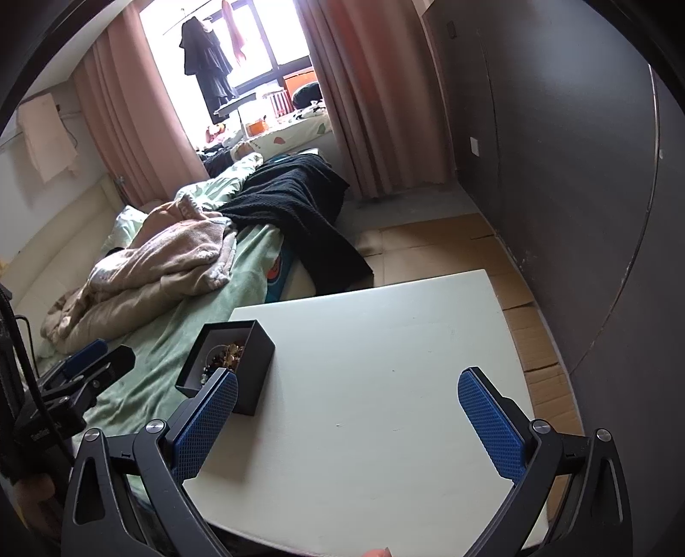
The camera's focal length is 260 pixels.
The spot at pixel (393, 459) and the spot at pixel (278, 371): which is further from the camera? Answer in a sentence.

Comparing the spot at pixel (393, 459) with the spot at pixel (278, 371), the object at greater depth is the spot at pixel (278, 371).

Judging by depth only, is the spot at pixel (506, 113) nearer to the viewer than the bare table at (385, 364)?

no

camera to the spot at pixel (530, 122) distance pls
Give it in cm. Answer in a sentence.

The picture puts the spot at pixel (530, 122) at a depth of 49.7cm.

